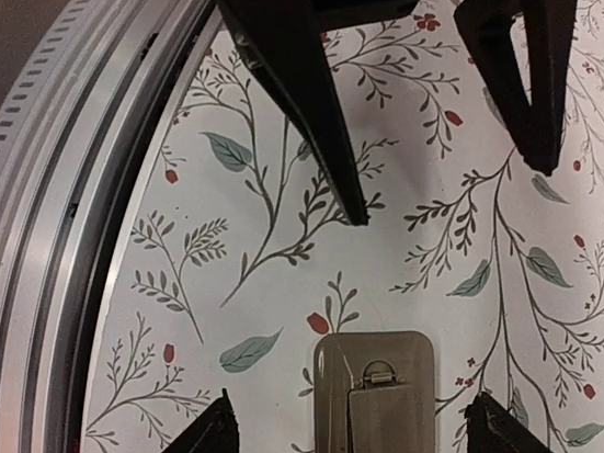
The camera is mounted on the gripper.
Input: Teleop check — nudging the hand 2 centimetres forward, would it still be short of the grey-tan plastic battery cover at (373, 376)? Return JSON.
Output: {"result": true}
